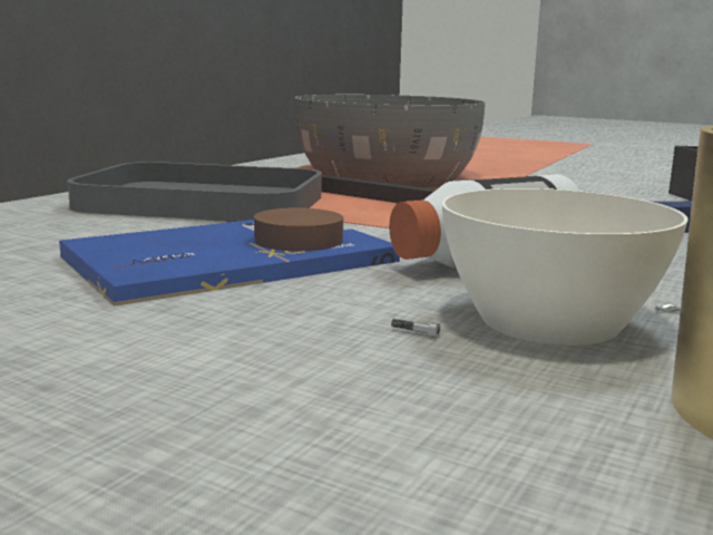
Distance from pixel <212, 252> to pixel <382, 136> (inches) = 11
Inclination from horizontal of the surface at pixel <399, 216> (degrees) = 90
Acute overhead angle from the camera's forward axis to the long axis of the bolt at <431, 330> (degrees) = 64
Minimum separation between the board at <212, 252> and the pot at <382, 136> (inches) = 6
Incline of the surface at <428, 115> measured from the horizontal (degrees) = 89
